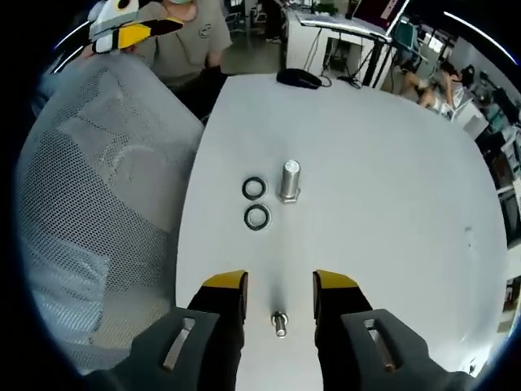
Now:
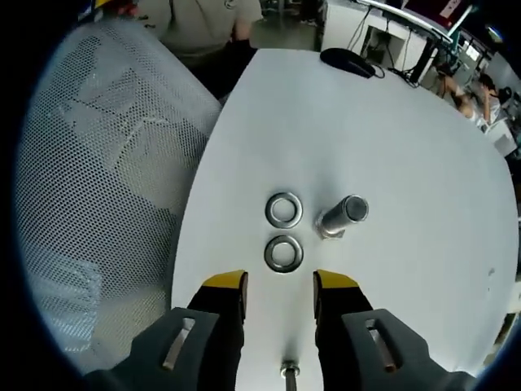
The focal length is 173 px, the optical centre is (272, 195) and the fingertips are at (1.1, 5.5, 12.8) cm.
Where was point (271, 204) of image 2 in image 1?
[246, 185]
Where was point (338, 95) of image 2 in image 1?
[290, 107]
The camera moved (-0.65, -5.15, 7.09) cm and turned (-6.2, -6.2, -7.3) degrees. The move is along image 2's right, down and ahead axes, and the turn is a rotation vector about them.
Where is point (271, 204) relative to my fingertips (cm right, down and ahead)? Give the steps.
Same point in image 1: (246, 185)
Lens distortion: small
Without the rotation = (246, 185) rotated by (6.2, 6.2, 7.3) degrees = (267, 164)
Parallax in y = 164 - 204 = -40 px
Pixels from centre = 164 - 195 = -31 px
Depth = (focal length * move down - pixels from centre * move ahead) / parallax = (173 * (-5.15) - (-31) * 7.09) / (-40) = (-890.95 - (-219.79)) / (-40) = -671.16 / (-40) = 16.8 cm
Right of the camera = (x - centre x) * depth / focal length = (271 - 272) * 16.8 / 173 = -0.1 cm
Down from the camera = (y - centre y) * depth / focal length = (204 - 195) * 16.8 / 173 = 0.9 cm
From the fingertips = (right, down, depth) - fingertips = (-0.1, 0.9, 16.8) - (1.1, 5.5, 12.8) = (-1.2, -4.6, 4.0) cm
Between the fingers? no
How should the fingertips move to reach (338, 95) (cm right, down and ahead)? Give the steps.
Same point in image 1: (290, 107)
Lens distortion: too large to triangulate
Depth ≈ 21.8 cm
Right of the camera ≈ 10.0 cm
Down from the camera ≈ -15.3 cm
From the fingertips = (right, down, depth) - fingertips = (10.0, -15.3, 21.8) - (1.1, 5.5, 12.8) = (8.9, -20.8, 9.0) cm
Between the fingers? no
